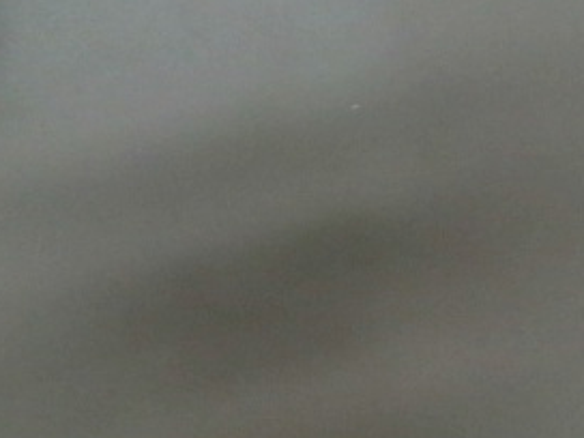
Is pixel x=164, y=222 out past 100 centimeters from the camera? No
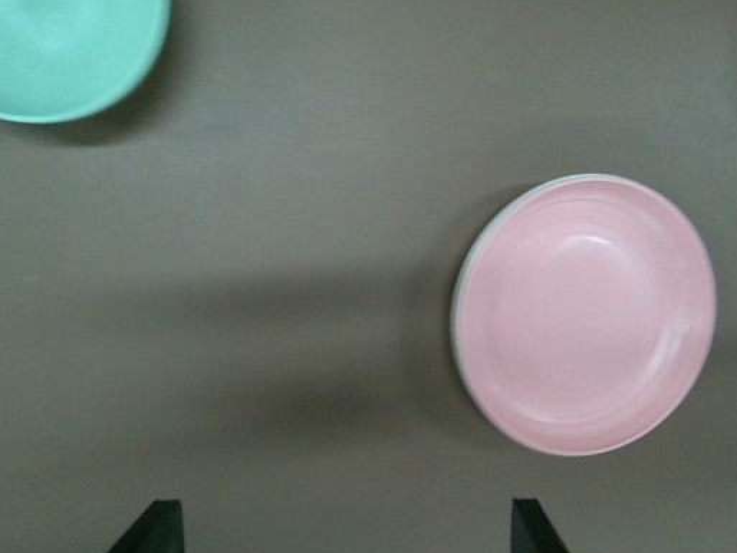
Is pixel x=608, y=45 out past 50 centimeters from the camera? No
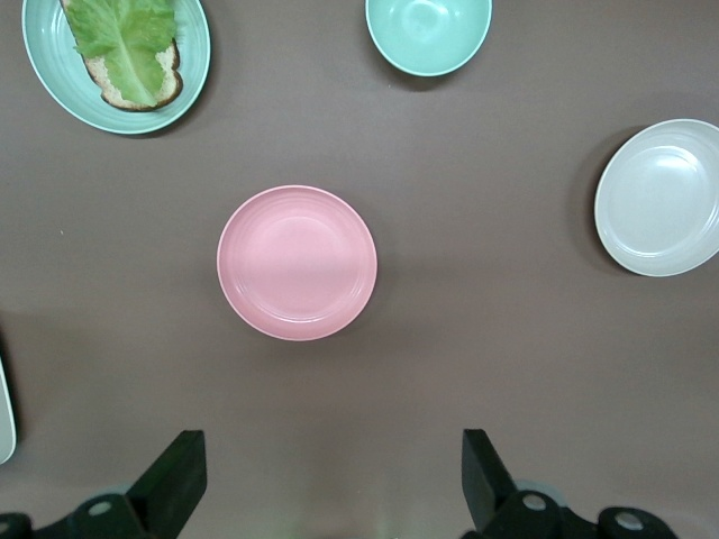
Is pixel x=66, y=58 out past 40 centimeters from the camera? Yes
